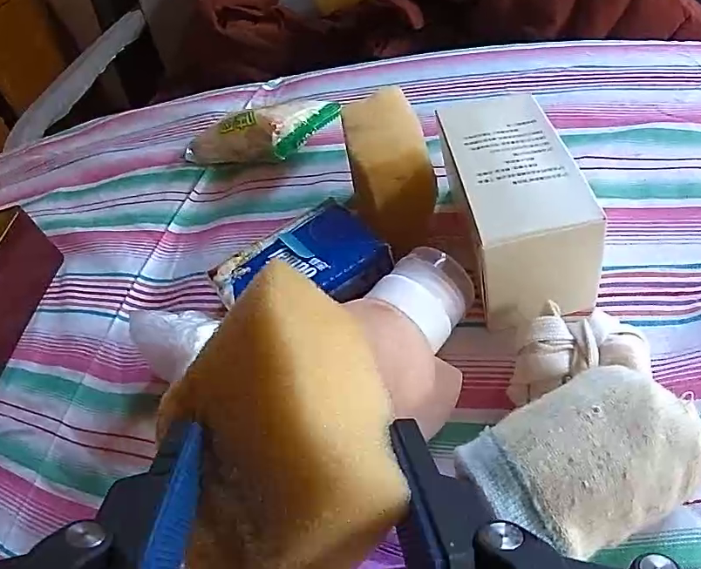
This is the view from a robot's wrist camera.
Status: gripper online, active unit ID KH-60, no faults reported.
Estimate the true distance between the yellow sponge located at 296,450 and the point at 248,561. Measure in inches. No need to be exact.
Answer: ~1 inch
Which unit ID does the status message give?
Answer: The active unit ID is KH-60.
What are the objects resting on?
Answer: A striped tablecloth
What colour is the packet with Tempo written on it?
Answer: The Tempo packet is mainly blue.
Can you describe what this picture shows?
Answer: A gripper holds a yellow sponge above a striped cloth, with another sponge, a pale box, a blue packet, a bottle and some bundled fabric items around it.
